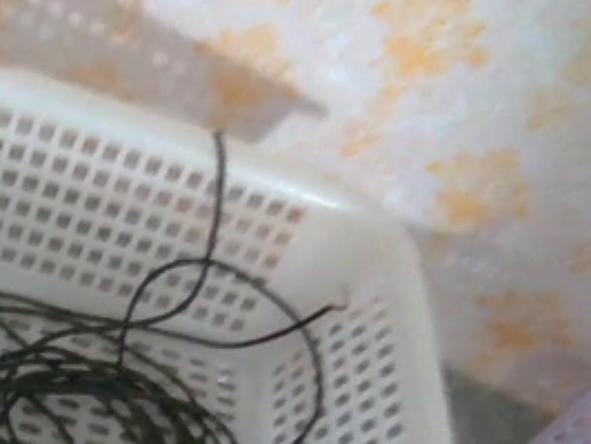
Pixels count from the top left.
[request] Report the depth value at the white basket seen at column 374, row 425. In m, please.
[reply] 0.37 meters
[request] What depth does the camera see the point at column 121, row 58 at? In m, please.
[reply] 0.50 meters
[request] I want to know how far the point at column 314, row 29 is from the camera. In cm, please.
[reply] 47 centimeters
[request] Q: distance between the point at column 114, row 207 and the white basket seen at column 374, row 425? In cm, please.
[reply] 16 centimeters
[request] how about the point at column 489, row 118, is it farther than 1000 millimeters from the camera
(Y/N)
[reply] N
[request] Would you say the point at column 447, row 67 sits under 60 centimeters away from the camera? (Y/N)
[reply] Y
